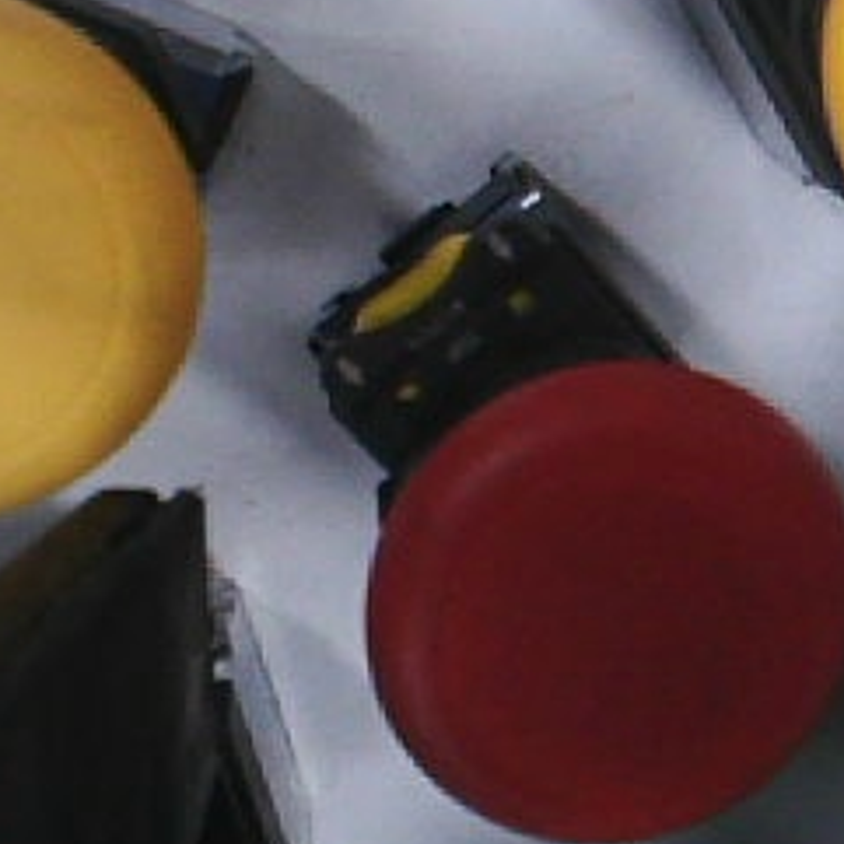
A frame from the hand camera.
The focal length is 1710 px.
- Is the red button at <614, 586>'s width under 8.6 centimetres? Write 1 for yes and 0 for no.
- 1
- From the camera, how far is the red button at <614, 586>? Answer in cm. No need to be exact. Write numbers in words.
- Thirteen centimetres
